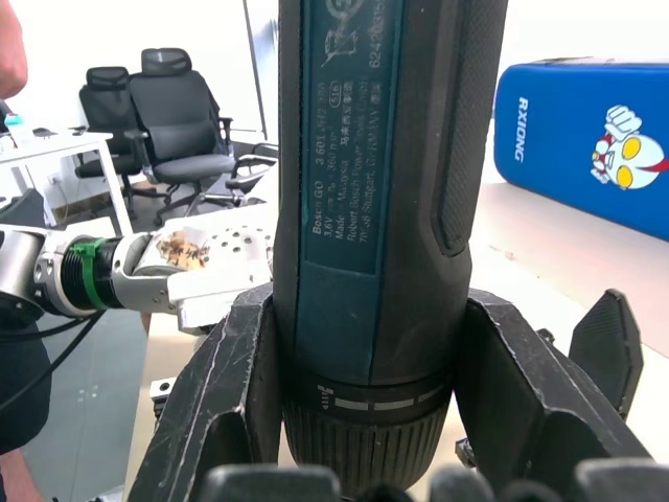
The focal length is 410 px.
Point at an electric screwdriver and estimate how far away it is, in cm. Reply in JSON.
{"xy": [387, 89], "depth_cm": 5.6}
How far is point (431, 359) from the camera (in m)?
0.071
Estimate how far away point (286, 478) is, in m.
0.046
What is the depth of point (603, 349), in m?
0.155
